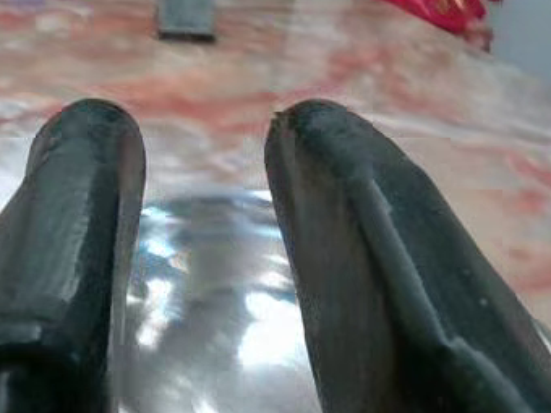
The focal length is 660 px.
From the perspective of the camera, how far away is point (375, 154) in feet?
0.263

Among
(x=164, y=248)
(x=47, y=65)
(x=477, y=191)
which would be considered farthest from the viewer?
(x=47, y=65)

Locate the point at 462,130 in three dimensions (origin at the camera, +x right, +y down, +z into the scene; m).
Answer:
(0.140, -0.058, 0.521)

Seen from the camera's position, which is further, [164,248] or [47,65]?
[47,65]

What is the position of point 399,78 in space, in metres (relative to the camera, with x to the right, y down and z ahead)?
(0.113, -0.119, 0.630)

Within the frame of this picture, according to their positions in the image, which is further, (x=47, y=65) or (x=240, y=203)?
(x=47, y=65)

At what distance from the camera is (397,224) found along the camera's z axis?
6.8cm

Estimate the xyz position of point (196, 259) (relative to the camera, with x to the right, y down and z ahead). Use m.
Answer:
(-0.032, 0.022, 0.261)

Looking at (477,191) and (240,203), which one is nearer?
(240,203)

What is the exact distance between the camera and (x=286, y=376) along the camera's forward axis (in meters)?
0.243

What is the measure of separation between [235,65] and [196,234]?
1.183 ft

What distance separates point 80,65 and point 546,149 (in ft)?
1.222

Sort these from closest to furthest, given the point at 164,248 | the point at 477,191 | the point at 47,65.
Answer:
the point at 164,248, the point at 477,191, the point at 47,65

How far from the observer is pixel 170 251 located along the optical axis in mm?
255

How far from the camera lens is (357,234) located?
0.228 ft

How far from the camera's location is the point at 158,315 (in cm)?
24.1

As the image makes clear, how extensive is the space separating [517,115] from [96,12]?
44.3 cm

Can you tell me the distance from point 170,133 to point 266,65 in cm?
19.9

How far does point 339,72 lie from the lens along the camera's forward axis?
622 millimetres

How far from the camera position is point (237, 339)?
0.822ft

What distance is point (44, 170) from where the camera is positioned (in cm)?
7.1

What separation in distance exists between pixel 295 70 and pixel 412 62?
0.466 feet

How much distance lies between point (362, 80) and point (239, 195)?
14.53 inches
